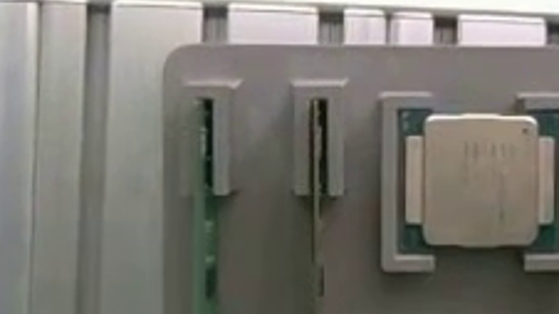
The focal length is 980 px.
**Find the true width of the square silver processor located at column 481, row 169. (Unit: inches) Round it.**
2 inches.

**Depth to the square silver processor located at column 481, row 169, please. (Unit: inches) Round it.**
13 inches.

